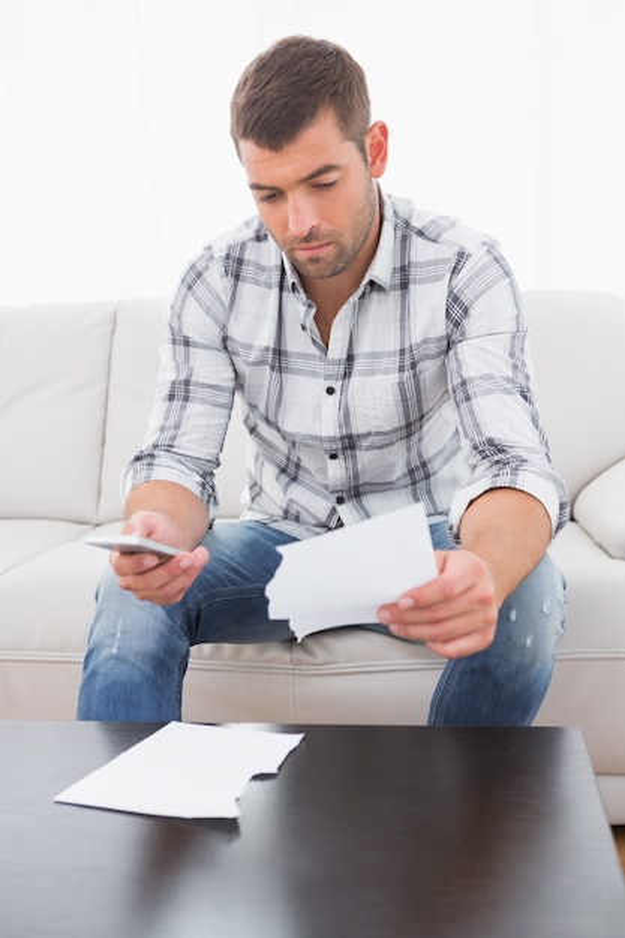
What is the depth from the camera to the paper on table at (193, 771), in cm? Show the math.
Opposite edges: (56, 800), (301, 733)
Actual size across the view ≈ 22.0 cm
Size in the image = sqrt((301 - 56)^2 + (800 - 733)^2) = 254 px
Focal length ≈ 1010 px
Depth = focal length * actual size / size in the image = 1010 * 22.0 / 254 = 87.5 cm
